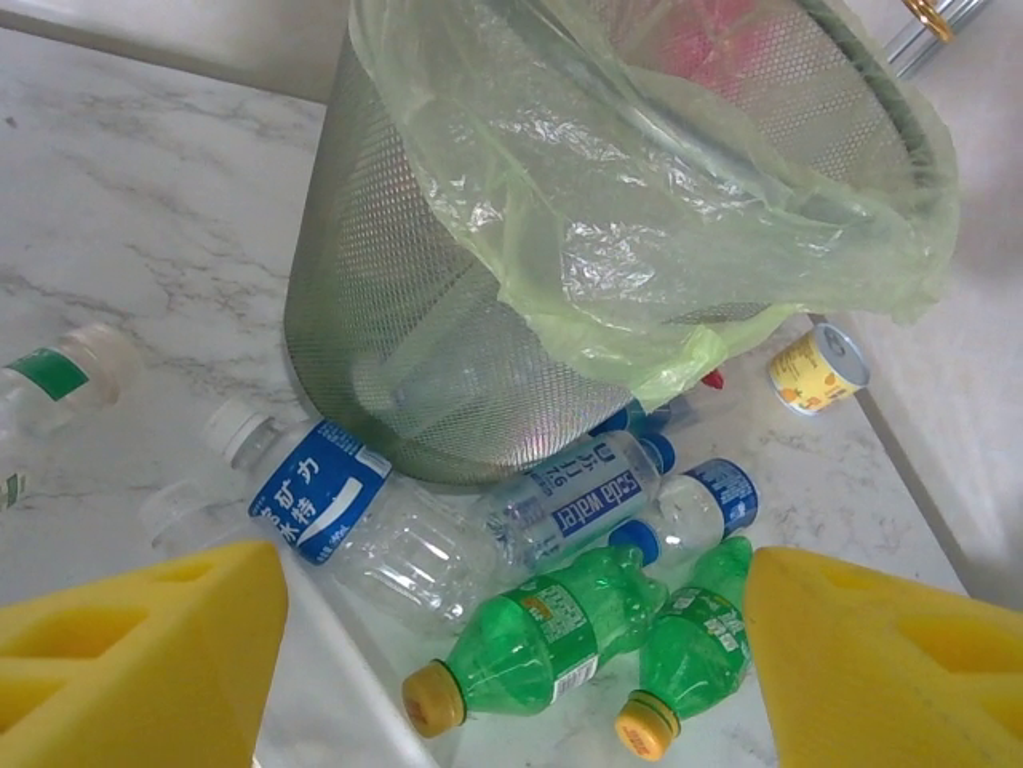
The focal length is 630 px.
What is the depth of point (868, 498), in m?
0.614
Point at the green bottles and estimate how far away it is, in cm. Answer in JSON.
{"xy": [552, 632], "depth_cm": 31.4}
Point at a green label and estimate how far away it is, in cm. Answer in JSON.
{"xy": [56, 376], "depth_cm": 28.6}
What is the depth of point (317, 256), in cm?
31.1
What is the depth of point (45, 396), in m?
0.280
